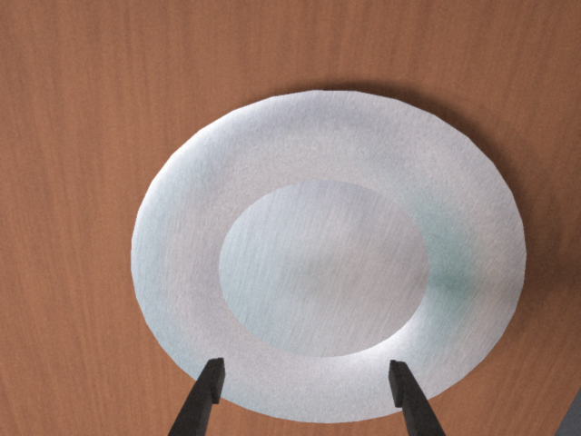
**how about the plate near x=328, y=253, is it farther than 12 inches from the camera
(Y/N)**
N

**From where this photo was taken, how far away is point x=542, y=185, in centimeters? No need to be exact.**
18 centimeters

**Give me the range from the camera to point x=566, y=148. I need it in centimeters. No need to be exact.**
17 centimeters

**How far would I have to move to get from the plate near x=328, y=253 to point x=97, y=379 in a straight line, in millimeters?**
166 millimeters

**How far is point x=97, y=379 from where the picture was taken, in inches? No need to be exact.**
10 inches

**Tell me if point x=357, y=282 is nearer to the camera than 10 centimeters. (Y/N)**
N

